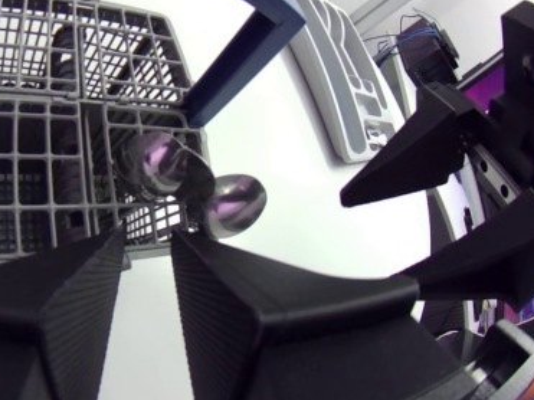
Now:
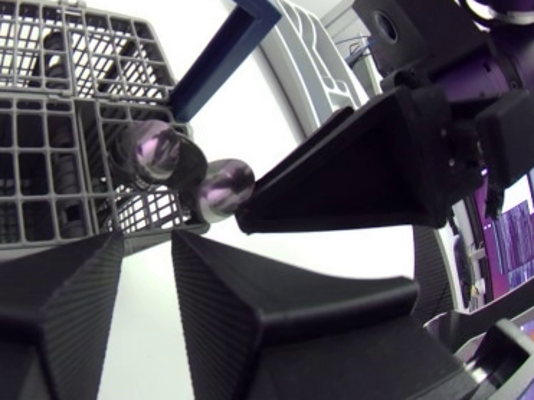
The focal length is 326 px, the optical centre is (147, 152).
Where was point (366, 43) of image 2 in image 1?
[394, 42]
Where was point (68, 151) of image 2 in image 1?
[71, 158]
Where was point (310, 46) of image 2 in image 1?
[337, 43]
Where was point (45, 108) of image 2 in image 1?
[48, 112]
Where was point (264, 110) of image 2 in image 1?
[287, 108]
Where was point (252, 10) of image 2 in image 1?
[274, 17]
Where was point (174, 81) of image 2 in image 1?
[190, 82]
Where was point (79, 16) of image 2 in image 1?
[92, 10]
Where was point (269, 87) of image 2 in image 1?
[294, 84]
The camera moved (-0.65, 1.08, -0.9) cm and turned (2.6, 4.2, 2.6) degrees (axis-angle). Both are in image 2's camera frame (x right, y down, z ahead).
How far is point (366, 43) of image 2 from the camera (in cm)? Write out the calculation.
In image 1: (394, 42)
Lens distortion: too large to triangulate
Depth by eye ≈ 114.0 cm
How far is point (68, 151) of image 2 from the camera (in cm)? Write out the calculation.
In image 1: (71, 158)
Lens distortion: small
With the camera's turn undone = (71, 158) rotated by (-2.6, -4.2, -2.6) degrees = (46, 177)
Parallax in y = 177 - 151 = 26 px
Pixels from centre = 177 - 152 = 25 px
Depth = (focal length × move down - pixels from centre × move ahead) / parallax = (326 × 1.08 - 25 × (-0.9)) / 26 = (352.08 - (-22.5)) / 26 = 374.58 / 26 = 14.4 cm
